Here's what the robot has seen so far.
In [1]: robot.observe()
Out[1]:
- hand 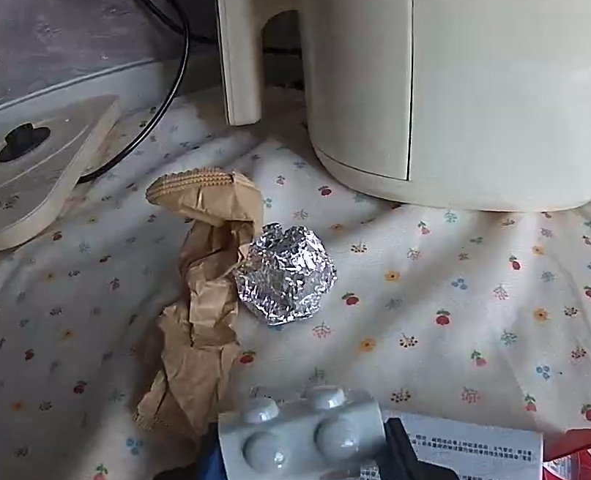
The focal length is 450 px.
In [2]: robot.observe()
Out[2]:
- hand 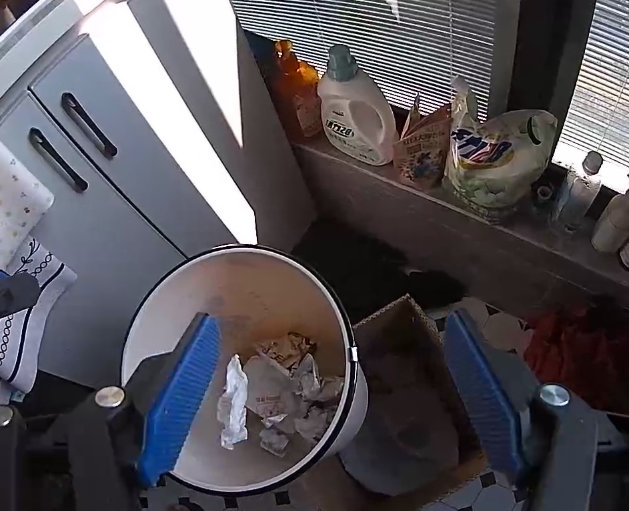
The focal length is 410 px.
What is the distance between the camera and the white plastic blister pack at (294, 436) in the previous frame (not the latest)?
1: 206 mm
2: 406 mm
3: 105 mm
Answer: 3
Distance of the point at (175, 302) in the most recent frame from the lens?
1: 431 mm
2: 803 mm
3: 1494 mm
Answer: 1
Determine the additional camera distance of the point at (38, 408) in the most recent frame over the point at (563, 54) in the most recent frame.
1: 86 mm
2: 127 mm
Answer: 2
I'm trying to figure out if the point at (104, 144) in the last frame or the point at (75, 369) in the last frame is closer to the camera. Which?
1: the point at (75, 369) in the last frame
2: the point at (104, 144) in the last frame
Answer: 2
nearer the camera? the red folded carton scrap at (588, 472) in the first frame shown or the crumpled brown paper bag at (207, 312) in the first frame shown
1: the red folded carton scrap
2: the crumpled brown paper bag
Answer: 1
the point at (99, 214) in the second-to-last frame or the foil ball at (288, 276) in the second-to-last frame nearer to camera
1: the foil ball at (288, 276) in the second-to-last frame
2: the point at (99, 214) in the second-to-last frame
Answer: 1
